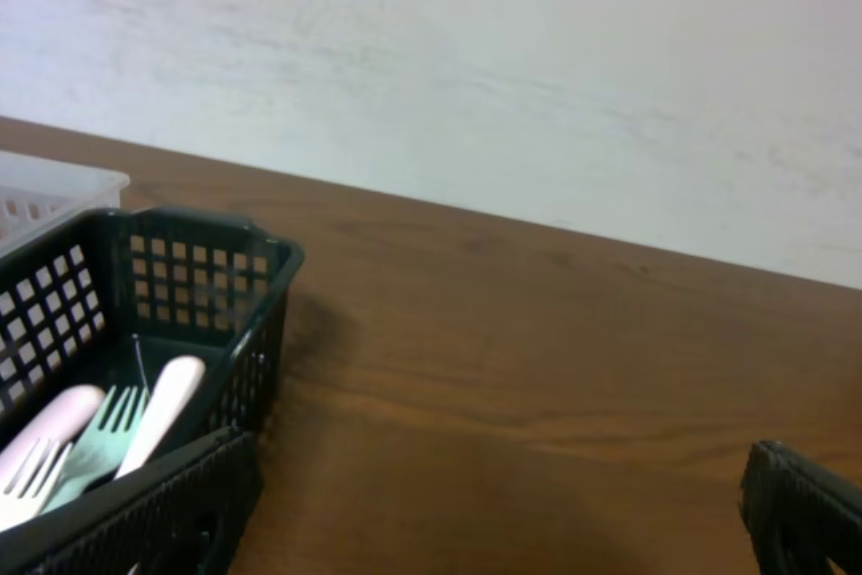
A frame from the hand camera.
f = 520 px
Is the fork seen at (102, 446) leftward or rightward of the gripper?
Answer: It's left for the fork seen at (102, 446).
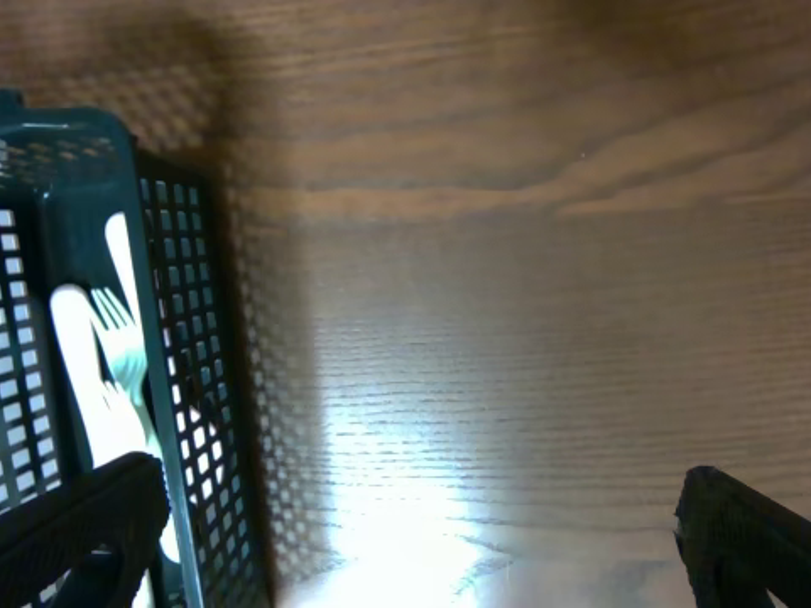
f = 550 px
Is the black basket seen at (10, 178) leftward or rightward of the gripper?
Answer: It's left for the black basket seen at (10, 178).
